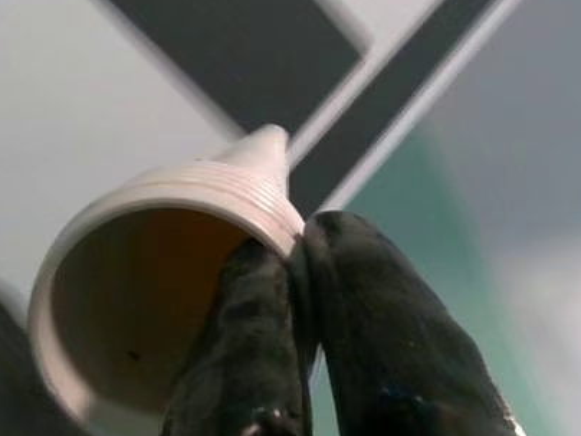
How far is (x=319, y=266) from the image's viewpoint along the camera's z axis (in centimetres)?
7.9

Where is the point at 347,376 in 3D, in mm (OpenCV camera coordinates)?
(6, 17, 63)

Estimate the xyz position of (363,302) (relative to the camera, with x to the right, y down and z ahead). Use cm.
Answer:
(0.8, 1.0, 6.8)

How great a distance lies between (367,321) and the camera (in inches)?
2.58

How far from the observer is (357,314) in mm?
67

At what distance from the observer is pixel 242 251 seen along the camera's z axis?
0.282 feet

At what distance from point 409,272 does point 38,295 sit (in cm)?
5.3

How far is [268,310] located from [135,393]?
43mm

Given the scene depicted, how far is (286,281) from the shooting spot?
79 millimetres

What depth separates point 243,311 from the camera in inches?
2.74

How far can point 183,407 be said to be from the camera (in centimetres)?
6.1

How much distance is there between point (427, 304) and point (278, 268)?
0.021 m

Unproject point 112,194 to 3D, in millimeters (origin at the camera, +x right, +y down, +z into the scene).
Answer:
(-27, -3, 86)

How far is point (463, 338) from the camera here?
0.068m

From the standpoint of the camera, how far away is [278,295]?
7.5cm
